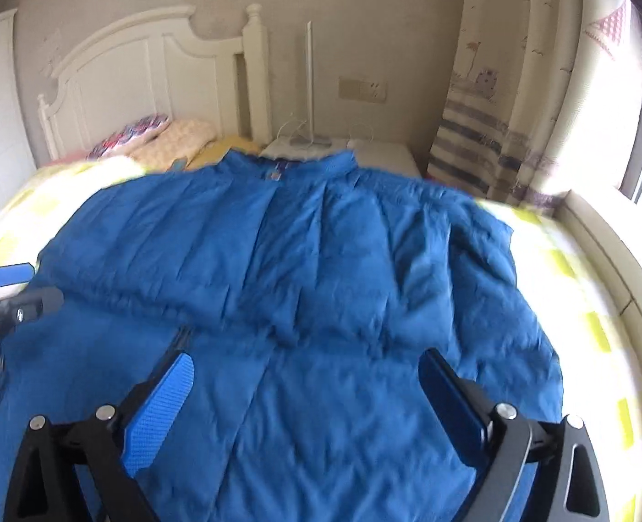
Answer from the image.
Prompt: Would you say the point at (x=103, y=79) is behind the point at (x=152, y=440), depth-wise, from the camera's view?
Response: yes

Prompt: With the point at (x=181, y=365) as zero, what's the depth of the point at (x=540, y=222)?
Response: around 242 millimetres

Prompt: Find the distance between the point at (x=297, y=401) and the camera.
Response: around 139 millimetres

